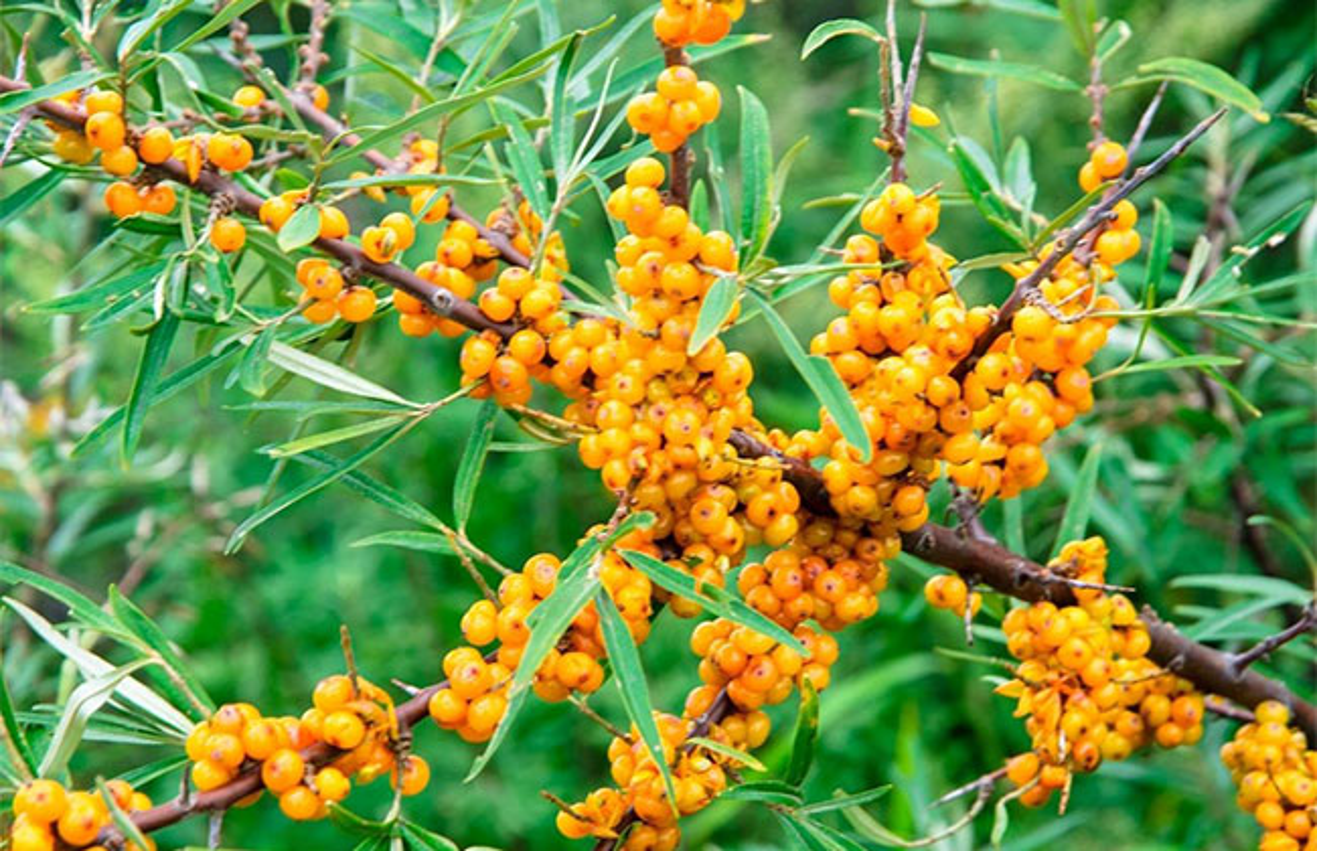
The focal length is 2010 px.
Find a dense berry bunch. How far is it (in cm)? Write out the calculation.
Pixel: (1089, 681)
Edges: (1078, 542), (1095, 768)
Span in the image = √((1095 − 1078)² + (768 − 542)²) = 227 px
Physical span ≈ 5.1 cm
Distance = focal length × physical span ÷ span in the image = 2010 × 5.1 ÷ 227 = 45.2 cm
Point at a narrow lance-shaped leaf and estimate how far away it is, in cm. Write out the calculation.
Pixel: (556, 623)
Edges: (467, 781), (629, 515)
Span in the image = √((629 − 467)² + (781 − 515)²) = 311 px
Physical span ≈ 5.7 cm
Distance = focal length × physical span ÷ span in the image = 2010 × 5.7 ÷ 311 = 36.8 cm
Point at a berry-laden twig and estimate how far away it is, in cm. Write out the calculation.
Pixel: (1076, 238)
Edges: (953, 371), (1224, 108)
Span in the image = √((1224 − 953)² + (371 − 108)²) = 378 px
Physical span ≈ 7.4 cm
Distance = focal length × physical span ÷ span in the image = 2010 × 7.4 ÷ 378 = 39.3 cm
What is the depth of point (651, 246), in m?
0.39
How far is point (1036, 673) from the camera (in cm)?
45.1
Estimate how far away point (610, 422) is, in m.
0.39
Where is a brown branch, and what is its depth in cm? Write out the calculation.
Pixel: (1052, 590)
Edges: (732, 444), (1315, 716)
Span in the image = √((1315 − 732)² + (716 − 444)²) = 643 px
Physical span ≈ 14.4 cm
Distance = focal length × physical span ÷ span in the image = 2010 × 14.4 ÷ 643 = 45.0 cm
